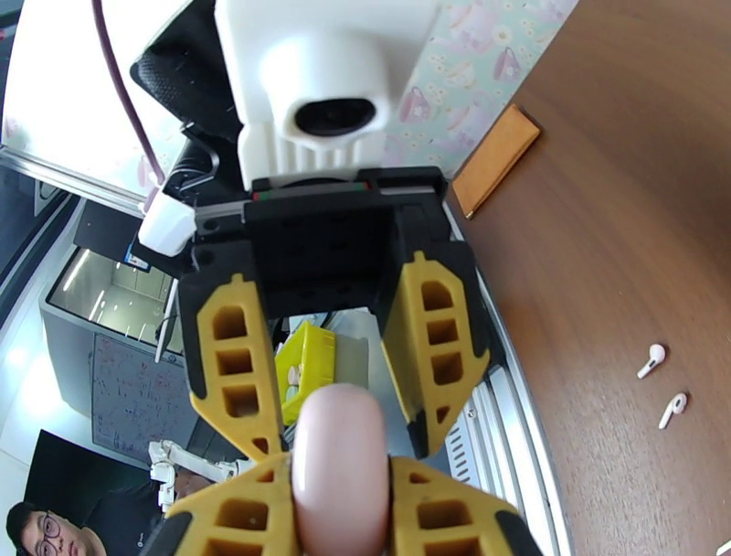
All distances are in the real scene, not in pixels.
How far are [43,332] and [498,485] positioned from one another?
2.736 meters

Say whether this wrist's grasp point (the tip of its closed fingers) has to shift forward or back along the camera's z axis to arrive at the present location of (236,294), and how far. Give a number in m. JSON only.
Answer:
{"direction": "forward", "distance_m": 0.026}

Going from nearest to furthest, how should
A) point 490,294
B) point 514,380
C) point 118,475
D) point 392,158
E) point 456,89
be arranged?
1. point 514,380
2. point 490,294
3. point 456,89
4. point 392,158
5. point 118,475

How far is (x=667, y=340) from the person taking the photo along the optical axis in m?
0.219

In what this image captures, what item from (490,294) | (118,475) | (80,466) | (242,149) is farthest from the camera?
(118,475)

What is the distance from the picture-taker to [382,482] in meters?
0.069

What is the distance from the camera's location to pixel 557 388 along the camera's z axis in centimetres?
31.2

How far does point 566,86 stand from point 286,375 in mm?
823

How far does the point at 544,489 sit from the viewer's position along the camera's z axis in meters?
0.276

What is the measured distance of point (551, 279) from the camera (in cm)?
36.6

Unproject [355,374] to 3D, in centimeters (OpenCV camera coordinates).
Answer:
(1.0, 16.8, 68.2)

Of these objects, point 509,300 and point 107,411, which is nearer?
point 509,300

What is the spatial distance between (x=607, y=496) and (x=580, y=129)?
15.55 inches

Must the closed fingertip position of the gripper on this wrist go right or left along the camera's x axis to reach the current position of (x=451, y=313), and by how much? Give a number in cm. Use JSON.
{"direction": "right", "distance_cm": 3.0}

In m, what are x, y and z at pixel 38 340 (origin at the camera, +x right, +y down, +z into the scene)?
(-2.168, 0.415, 1.948)

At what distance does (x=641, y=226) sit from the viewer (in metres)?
0.271

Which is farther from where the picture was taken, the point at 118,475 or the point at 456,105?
the point at 118,475

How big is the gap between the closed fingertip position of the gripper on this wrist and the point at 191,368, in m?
0.057

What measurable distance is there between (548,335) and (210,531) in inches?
14.51

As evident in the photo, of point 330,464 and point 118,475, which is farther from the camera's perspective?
point 118,475

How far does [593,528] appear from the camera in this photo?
8.26 inches

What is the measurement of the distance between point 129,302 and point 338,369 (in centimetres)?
305.7

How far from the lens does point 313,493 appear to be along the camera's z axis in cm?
6.5

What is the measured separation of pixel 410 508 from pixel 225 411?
62 millimetres

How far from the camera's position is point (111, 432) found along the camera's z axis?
213.0cm

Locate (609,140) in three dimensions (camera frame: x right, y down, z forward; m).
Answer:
(0.287, -0.154, 0.323)

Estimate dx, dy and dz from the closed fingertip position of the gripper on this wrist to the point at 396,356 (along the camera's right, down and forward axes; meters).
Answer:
(0.014, -0.022, 0.046)
